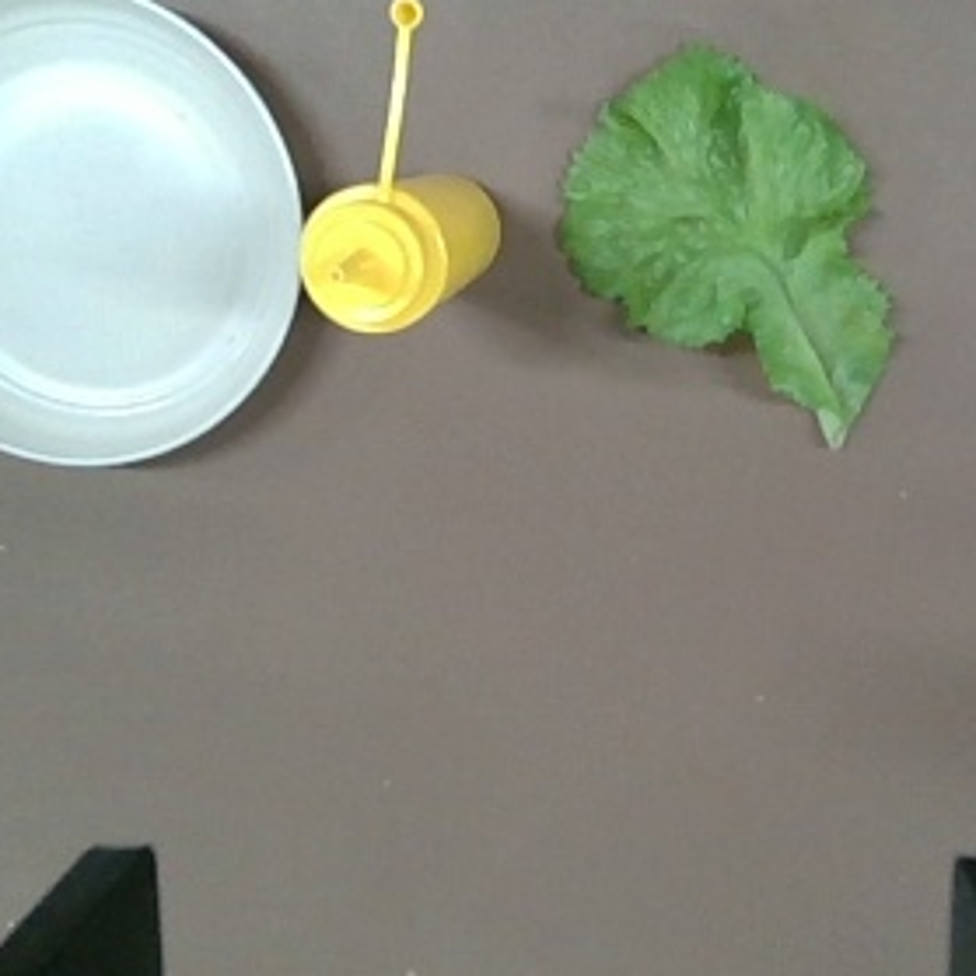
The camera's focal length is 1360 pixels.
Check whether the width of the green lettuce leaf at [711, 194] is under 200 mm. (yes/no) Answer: Yes.
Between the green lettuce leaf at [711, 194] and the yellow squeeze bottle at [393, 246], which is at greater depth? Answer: The green lettuce leaf.
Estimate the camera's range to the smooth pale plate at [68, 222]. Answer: 57 cm.
